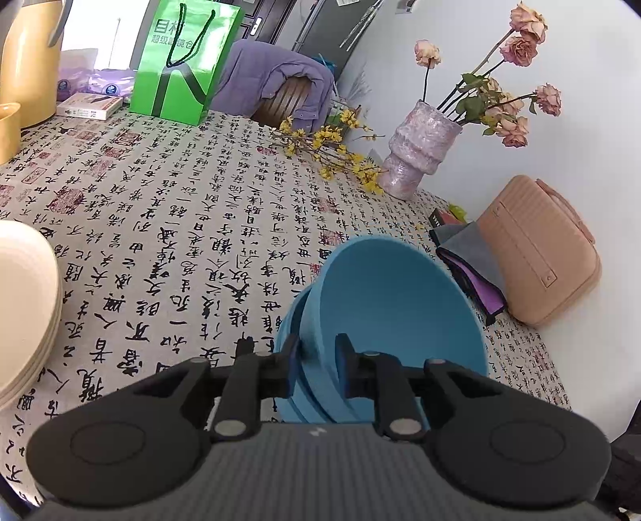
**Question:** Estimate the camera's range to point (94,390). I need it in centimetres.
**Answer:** 17.2

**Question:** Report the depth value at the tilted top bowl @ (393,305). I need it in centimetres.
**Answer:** 22.4

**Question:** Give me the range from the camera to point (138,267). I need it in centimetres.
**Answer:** 27.2

